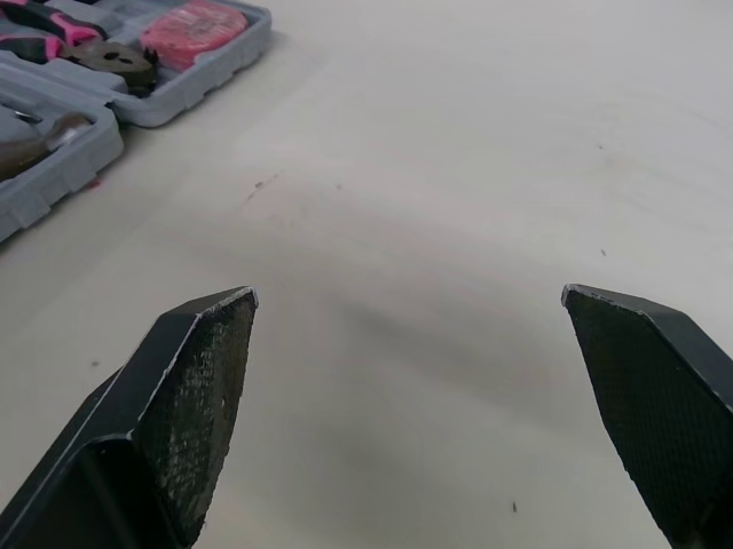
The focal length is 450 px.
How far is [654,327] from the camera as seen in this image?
7.0cm

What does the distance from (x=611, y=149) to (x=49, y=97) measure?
301mm

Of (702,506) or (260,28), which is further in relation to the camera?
(260,28)

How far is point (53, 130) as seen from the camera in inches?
8.50

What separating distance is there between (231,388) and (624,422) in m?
0.071

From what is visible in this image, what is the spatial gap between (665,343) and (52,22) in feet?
1.219

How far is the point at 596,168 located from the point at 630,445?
193 millimetres

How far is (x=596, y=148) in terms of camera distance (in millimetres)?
243

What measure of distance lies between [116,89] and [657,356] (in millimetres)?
273

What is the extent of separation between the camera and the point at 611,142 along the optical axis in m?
0.247

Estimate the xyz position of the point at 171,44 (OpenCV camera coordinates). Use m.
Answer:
(-0.116, -0.137, 0.264)

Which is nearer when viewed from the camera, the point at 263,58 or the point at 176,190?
the point at 176,190

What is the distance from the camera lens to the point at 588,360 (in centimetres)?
9.2

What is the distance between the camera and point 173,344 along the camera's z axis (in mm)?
66

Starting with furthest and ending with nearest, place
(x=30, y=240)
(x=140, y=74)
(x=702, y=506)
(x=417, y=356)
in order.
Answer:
1. (x=140, y=74)
2. (x=30, y=240)
3. (x=417, y=356)
4. (x=702, y=506)

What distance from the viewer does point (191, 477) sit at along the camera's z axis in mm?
66

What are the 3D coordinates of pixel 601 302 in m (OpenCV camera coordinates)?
(0.045, 0.006, 0.085)

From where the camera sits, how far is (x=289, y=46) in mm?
300

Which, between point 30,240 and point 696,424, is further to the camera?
point 30,240

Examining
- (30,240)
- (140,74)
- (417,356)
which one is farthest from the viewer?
(140,74)

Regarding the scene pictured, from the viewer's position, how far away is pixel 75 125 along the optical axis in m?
0.214

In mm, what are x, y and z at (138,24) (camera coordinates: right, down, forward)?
(-148, -162, 287)

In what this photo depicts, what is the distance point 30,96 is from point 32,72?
0.069 ft
